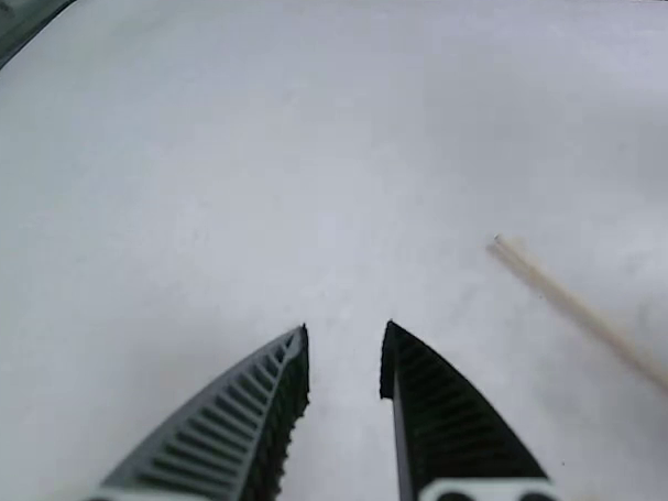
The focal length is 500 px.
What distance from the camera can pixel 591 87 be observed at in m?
0.317

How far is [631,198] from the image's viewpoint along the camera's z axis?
25.9 cm

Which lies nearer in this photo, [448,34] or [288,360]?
[288,360]

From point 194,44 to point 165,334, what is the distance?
27.9 centimetres

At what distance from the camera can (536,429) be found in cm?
19.8

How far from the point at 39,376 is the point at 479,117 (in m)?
0.288

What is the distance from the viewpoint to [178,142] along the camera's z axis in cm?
34.6

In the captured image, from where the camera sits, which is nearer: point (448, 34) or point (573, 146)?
point (573, 146)

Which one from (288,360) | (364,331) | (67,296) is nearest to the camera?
(288,360)

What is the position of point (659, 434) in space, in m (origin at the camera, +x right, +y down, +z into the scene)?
(0.125, 0.071, 0.190)

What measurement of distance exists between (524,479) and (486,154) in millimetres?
240

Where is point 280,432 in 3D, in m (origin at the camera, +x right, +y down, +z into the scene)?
(-0.011, 0.037, 0.102)

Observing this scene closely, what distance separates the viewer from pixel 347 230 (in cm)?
27.5

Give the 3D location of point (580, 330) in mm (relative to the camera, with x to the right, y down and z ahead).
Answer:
(109, 35, 220)

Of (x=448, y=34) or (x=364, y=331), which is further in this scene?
(x=448, y=34)

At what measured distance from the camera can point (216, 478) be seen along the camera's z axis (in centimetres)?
8.0

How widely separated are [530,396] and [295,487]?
10.3cm

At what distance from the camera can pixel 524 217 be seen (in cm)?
26.2

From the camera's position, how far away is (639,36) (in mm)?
341

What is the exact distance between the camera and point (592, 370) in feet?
0.685

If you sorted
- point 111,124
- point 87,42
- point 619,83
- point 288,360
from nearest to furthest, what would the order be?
1. point 288,360
2. point 619,83
3. point 111,124
4. point 87,42

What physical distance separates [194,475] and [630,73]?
354 millimetres

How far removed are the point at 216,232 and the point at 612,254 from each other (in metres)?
0.209
